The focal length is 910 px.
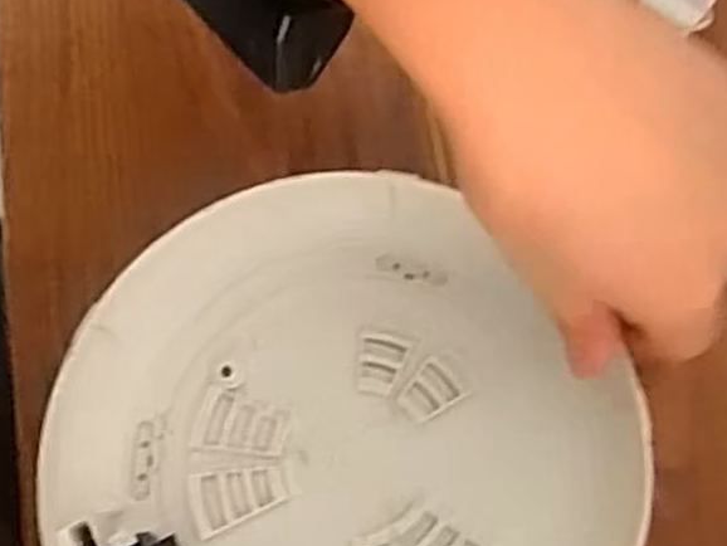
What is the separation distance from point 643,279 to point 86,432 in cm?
19.8

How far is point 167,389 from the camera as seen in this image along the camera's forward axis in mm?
348

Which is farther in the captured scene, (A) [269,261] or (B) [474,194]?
(A) [269,261]

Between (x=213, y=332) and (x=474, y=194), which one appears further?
(x=213, y=332)

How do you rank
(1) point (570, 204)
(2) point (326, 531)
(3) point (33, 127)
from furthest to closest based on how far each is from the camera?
(3) point (33, 127) → (2) point (326, 531) → (1) point (570, 204)

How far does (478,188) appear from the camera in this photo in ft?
0.823

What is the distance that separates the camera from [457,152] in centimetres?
24.7

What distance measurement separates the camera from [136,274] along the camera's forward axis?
13.03 inches

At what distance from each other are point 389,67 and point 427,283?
0.095m

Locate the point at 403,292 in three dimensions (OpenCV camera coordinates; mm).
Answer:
(16, 8, 354)

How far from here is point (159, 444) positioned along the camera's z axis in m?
0.345

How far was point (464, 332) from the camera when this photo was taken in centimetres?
34.5

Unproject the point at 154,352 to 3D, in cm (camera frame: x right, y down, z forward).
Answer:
(-7.7, 3.0, 34.3)

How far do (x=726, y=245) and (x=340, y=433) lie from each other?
0.516 feet

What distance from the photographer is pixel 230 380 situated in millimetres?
339

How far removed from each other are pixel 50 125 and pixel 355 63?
127 mm

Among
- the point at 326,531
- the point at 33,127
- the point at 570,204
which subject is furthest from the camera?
the point at 33,127

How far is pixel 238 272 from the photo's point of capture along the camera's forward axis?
348 millimetres

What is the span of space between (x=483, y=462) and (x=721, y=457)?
0.095 meters

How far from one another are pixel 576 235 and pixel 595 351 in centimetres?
7.1

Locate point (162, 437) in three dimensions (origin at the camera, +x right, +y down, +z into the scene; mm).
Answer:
(-74, 62, 345)

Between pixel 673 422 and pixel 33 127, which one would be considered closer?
pixel 673 422

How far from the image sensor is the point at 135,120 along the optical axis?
39.0 cm
